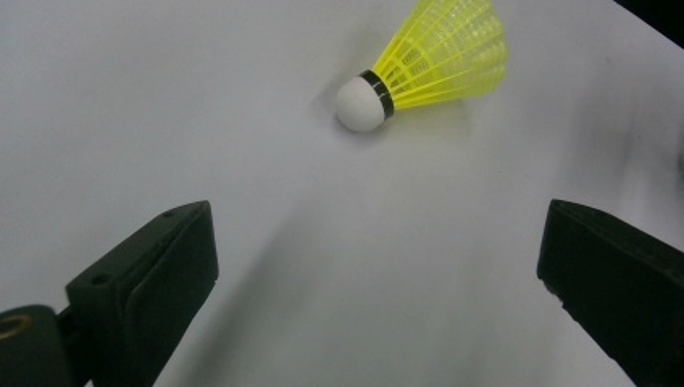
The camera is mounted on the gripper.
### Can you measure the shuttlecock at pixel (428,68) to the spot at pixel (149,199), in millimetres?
139 mm

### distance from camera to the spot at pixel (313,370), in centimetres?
13.7 cm

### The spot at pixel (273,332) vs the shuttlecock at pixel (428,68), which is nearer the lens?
the spot at pixel (273,332)

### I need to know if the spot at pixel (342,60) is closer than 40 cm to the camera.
yes

